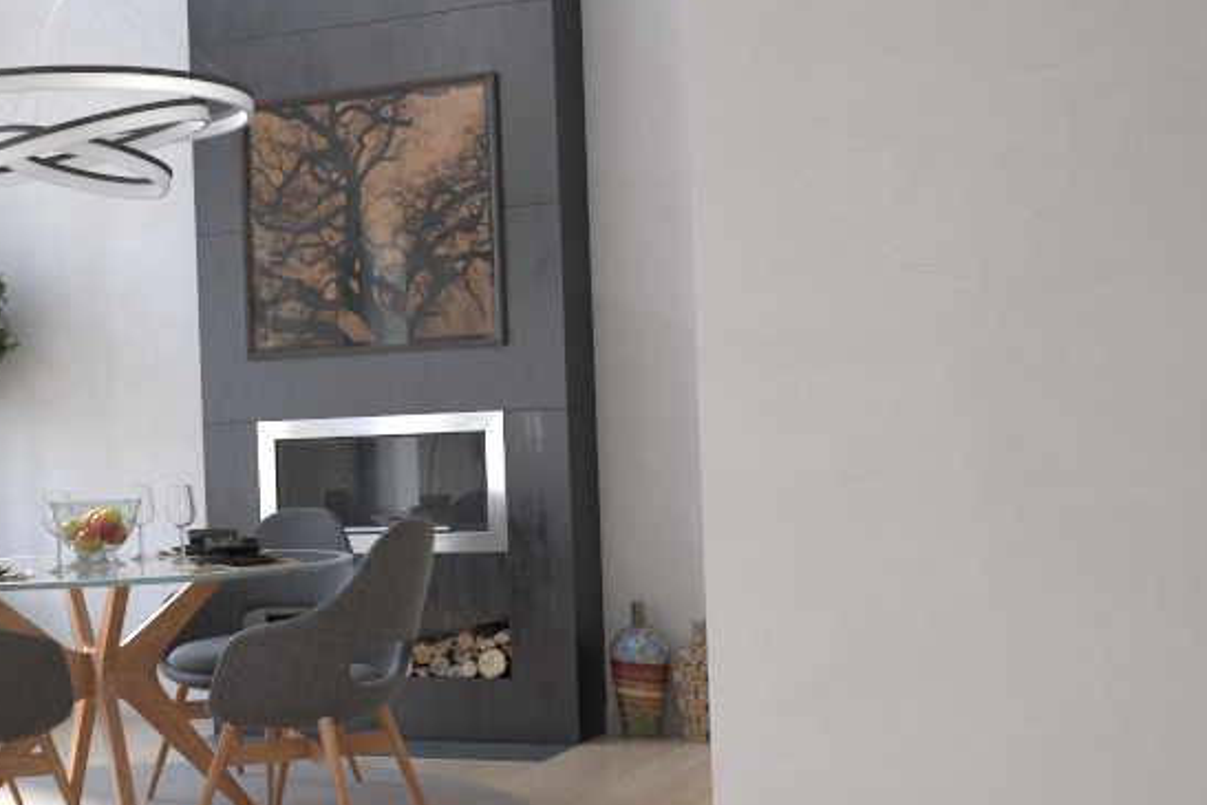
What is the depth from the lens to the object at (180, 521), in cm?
555.3
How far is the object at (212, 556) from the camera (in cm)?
602.4
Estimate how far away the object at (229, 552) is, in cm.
533.0
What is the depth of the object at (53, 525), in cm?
531.9
